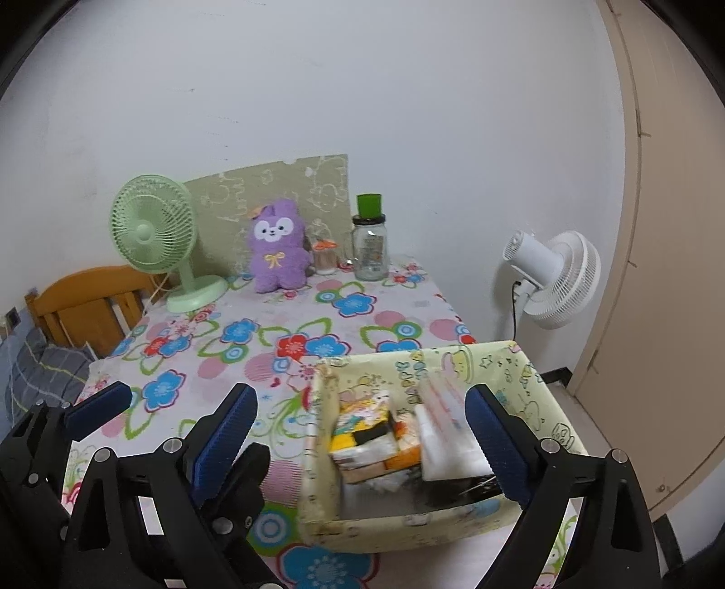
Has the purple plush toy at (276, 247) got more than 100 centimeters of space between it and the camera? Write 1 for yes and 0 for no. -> 0
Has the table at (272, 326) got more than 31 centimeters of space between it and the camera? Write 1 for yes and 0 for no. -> 1
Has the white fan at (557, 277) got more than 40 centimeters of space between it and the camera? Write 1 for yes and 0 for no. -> 1
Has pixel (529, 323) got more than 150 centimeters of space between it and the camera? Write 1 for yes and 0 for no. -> 0
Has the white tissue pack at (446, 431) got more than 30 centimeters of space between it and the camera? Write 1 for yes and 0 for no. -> 0
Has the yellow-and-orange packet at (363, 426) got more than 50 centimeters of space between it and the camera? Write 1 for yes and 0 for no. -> 0
